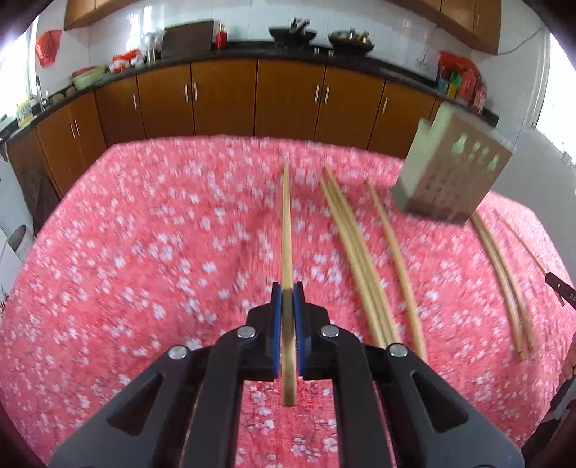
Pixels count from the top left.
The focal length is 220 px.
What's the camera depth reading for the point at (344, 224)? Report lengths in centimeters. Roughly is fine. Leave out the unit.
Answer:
22
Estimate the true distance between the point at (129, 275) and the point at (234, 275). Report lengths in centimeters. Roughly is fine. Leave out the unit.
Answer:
10
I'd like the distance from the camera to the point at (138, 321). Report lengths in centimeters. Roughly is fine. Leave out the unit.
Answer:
13
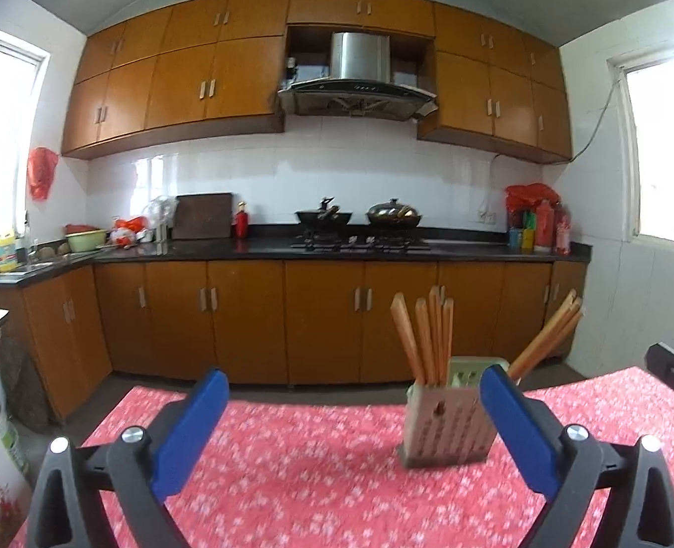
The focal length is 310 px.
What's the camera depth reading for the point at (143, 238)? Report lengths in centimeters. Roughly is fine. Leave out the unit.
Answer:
181
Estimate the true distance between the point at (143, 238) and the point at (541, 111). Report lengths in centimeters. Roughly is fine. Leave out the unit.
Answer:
291
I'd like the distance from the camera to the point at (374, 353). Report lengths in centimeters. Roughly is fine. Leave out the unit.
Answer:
158
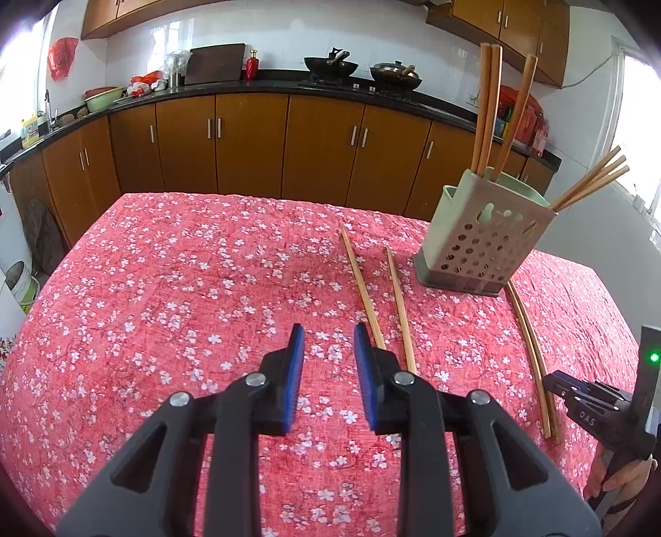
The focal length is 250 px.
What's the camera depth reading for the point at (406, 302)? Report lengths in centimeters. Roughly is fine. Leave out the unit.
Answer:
26
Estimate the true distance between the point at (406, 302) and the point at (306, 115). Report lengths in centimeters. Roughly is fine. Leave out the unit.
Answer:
120
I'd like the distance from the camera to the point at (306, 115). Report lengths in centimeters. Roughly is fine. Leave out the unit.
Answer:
111
